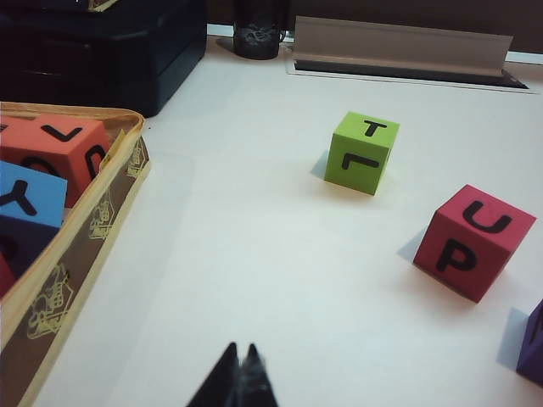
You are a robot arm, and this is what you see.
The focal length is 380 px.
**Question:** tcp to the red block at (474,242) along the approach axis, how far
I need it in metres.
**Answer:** approximately 0.14 metres

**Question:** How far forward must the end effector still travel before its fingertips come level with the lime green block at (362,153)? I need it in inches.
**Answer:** approximately 10 inches

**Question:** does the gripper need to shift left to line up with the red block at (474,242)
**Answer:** no

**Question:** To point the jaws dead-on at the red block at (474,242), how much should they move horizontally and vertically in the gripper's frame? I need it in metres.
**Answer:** right 0.13 metres / down 0.06 metres

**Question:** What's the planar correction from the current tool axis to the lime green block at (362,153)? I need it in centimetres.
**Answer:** right 8 centimetres / down 4 centimetres

